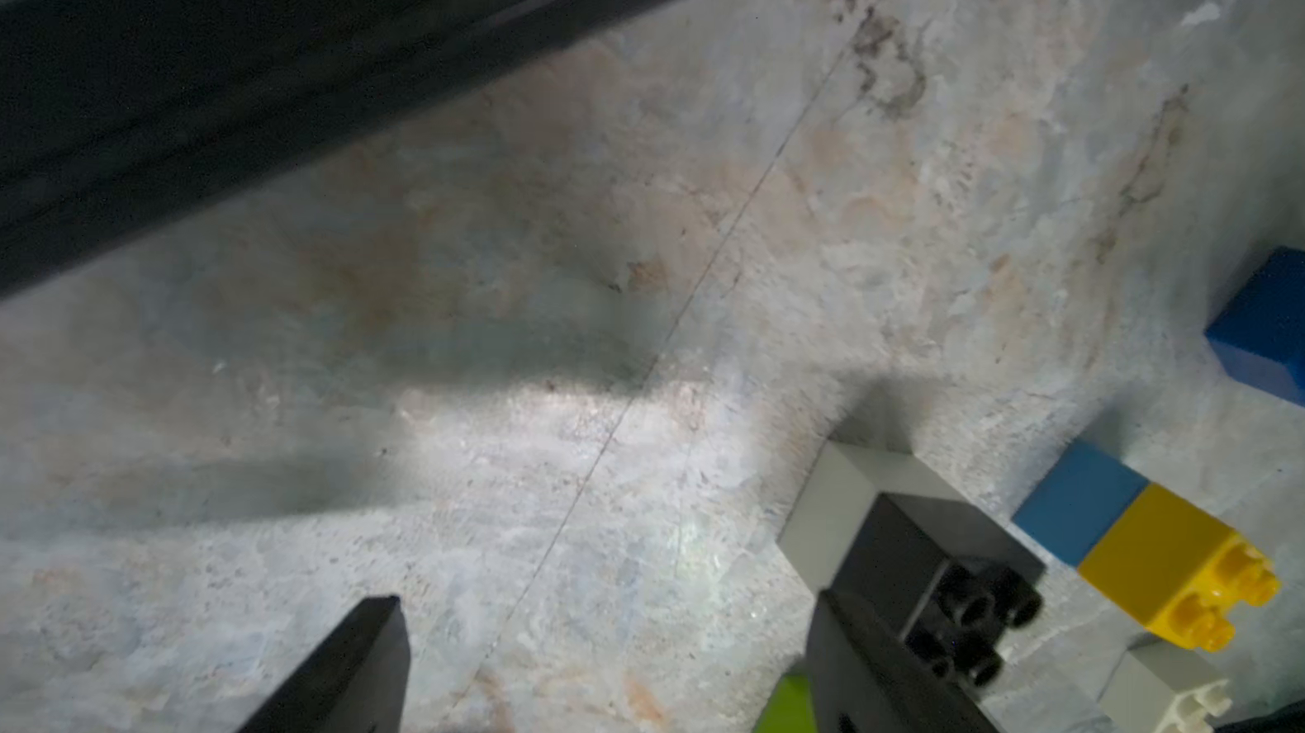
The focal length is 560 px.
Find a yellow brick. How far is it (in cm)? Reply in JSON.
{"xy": [1173, 563], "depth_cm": 14.3}
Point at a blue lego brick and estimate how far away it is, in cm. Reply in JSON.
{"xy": [1090, 488], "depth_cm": 16.3}
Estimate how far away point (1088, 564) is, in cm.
15.7
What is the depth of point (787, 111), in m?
0.107
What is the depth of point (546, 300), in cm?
10.7
